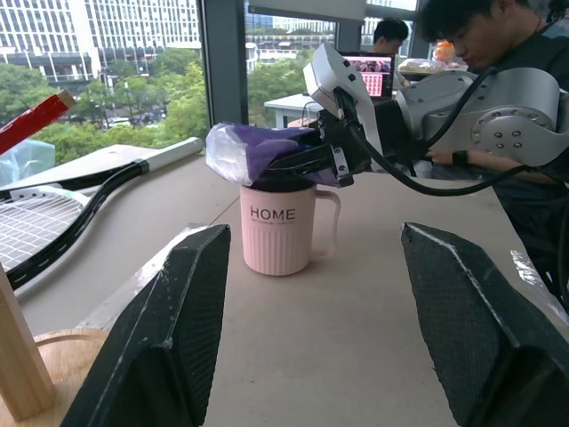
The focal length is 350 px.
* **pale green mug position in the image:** No pale green mug visible
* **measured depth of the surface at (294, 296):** 13 inches
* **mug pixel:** (277, 229)
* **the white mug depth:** White mug not visible
